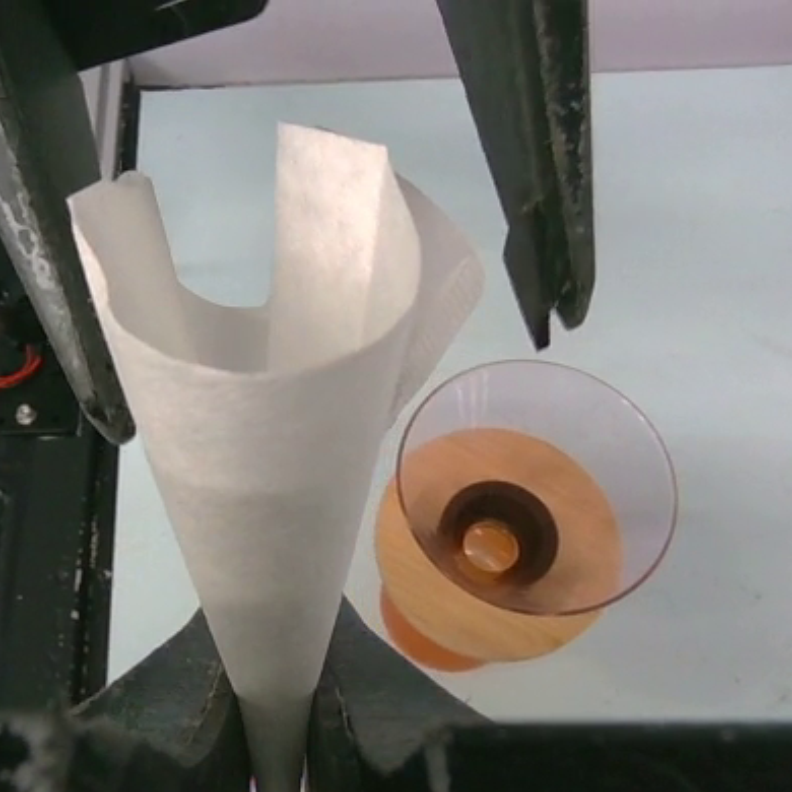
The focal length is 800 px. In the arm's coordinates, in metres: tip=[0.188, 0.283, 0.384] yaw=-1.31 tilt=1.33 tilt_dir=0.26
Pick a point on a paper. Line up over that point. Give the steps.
Paper: at (267, 405)
Where the gripper would land: (285, 776)
Offset right in the picture ≈ 0.000 m
Offset up in the picture ≈ -0.018 m (measured in the arm's xy plane; from this camera angle, the point appears above the landing spot)
Picture right, in the arm's axes = (cos(yaw), sin(yaw)) = (cos(-1.31), sin(-1.31)) = (0.258, -0.966)
Picture up, in the arm's axes = (-sin(yaw), cos(yaw)) = (0.966, 0.258)
Move = offset right · picture right + offset up · picture up = 0.000 · (0.258, -0.966) + (-0.018) · (0.966, 0.258) = (-0.017, -0.005) m
New position = tip + move = (0.188, 0.283) + (-0.017, -0.005) = (0.171, 0.278) m
Length of the move = √((-0.017)² + (-0.005)²) = 0.018 m
Lined up already (within 0.02 m)? 0.018 < 0.02, so yes
